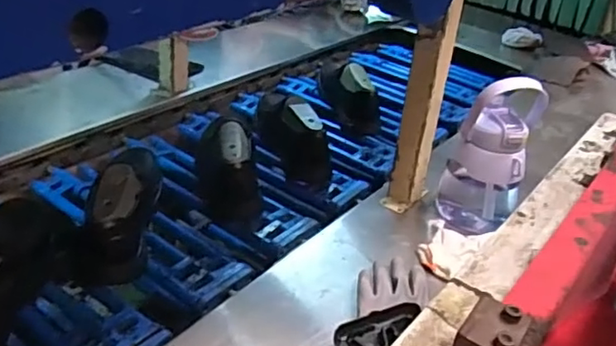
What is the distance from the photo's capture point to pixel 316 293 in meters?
0.708

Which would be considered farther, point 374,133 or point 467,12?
point 467,12

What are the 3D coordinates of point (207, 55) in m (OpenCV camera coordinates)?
(-0.294, -0.344, 1.720)

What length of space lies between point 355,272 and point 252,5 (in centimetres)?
36.4

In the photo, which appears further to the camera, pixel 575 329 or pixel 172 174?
pixel 172 174

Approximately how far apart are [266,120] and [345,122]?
0.155m

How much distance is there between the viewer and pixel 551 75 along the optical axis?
1.391m

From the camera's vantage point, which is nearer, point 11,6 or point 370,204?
point 11,6

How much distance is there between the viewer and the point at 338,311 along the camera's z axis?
0.678m

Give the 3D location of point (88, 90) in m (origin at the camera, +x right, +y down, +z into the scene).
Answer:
(-0.422, -0.159, 1.139)

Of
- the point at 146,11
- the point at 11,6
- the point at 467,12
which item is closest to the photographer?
the point at 11,6

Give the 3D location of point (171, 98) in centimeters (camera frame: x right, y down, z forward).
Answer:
(-25.9, -14.3, 112.4)

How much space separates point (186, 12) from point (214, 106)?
2.472 ft

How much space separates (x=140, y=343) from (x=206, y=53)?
48.02 inches

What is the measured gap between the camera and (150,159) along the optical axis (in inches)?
35.49

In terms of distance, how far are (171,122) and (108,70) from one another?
0.185m

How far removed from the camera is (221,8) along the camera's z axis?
1.529ft

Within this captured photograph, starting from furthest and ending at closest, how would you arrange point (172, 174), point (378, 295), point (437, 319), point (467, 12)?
point (467, 12) → point (172, 174) → point (378, 295) → point (437, 319)

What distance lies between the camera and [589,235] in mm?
505

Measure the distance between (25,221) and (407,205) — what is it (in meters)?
0.514

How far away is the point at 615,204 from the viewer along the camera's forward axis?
0.548 metres

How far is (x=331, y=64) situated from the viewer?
55.64 inches

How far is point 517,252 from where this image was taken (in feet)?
1.793
